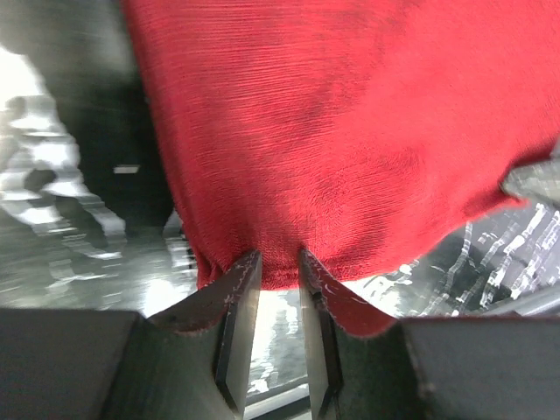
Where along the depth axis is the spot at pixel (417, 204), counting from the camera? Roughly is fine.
18 cm.
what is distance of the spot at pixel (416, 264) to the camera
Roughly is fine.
23 cm.
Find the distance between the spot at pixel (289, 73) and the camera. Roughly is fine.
12 cm.
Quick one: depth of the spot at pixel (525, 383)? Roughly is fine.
3 cm.
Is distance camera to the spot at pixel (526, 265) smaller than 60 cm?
Yes.
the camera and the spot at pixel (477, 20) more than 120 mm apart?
Yes.
